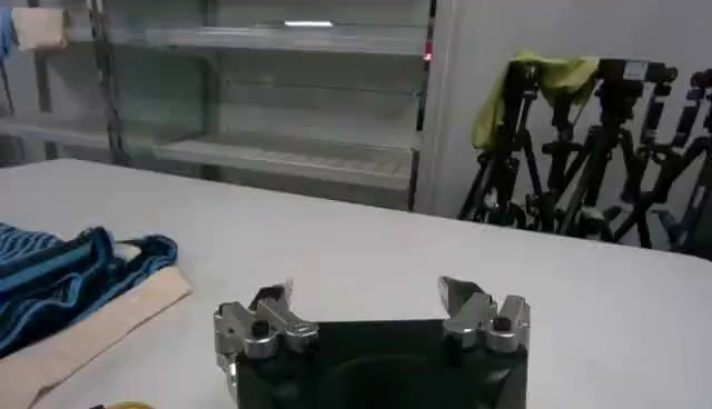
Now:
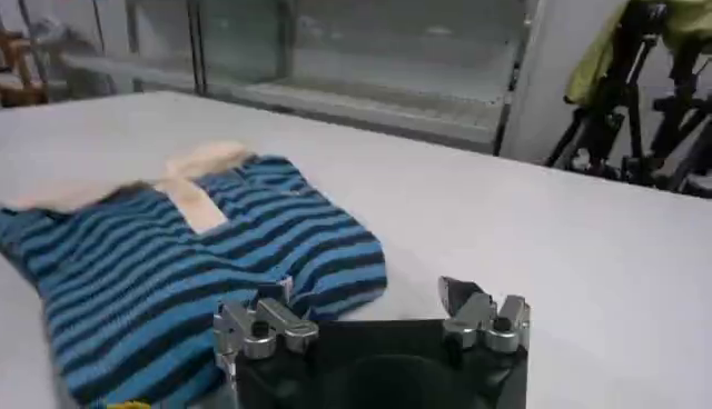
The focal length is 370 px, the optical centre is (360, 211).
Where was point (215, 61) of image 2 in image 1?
[135, 120]
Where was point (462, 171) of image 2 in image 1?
[362, 229]
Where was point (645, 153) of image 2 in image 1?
[544, 191]
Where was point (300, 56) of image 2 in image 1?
[225, 111]
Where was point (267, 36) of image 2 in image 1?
[189, 94]
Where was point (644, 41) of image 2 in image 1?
[524, 97]
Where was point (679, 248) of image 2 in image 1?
[543, 291]
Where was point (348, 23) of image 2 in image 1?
[271, 81]
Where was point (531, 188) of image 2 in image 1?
[424, 241]
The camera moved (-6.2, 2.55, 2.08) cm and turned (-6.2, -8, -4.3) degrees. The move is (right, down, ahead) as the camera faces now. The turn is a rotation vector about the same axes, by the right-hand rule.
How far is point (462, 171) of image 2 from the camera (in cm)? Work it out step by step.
In image 1: (362, 229)
Lens distortion: small
With the camera's turn undone = (362, 229) rotated by (6.2, 8, 4.3) degrees = (414, 191)
Parallax in x = 414 − 462 = -48 px
Pixels from centre = 414 − 360 = 54 px
Depth = (focal length × move right − pixels from centre × move ahead) ÷ parallax = (370 × (-6.2) − 54 × 2.08) ÷ (-48) = (-2294 − 112.32) ÷ (-48) = -2406.32 ÷ (-48) = 50.1 cm
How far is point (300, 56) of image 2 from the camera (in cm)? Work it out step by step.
In image 1: (225, 111)
Lens distortion: small
With the camera's turn undone = (225, 111) rotated by (6.2, 8, 4.3) degrees = (286, 63)
Parallax in x = 286 − 300 = -14 px
Pixels from centre = 286 − 360 = -74 px
Depth = (focal length × move right − pixels from centre × move ahead) ÷ parallax = (370 × (-6.2) − (-74) × 2.08) ÷ (-14) = (-2294 − (-153.92)) ÷ (-14) = -2140.08 ÷ (-14) = 152.9 cm
